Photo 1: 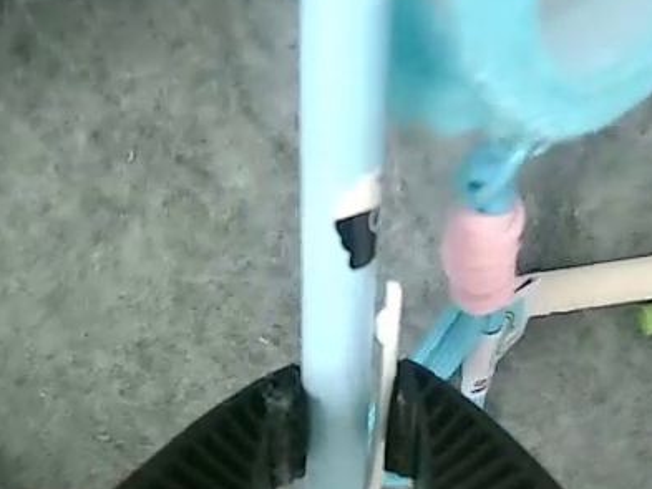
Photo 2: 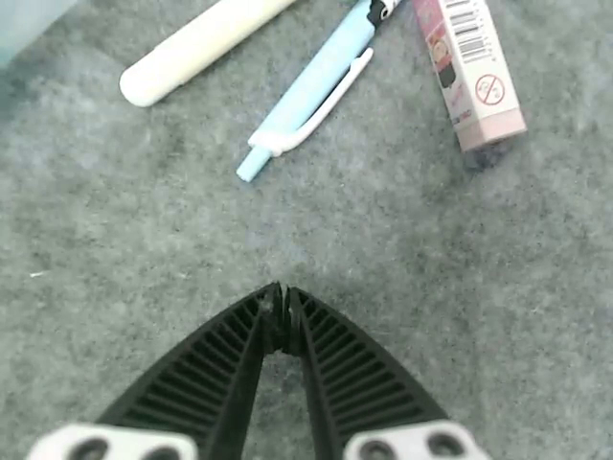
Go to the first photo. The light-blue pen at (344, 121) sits 10cm from the camera.
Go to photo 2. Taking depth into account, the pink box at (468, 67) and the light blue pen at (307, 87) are 5cm apart.
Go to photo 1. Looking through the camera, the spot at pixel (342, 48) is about 10cm away.
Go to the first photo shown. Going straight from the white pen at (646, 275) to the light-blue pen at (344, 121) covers 14cm.
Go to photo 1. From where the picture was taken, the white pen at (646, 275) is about 20cm away.
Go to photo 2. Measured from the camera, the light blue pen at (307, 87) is 14cm away.
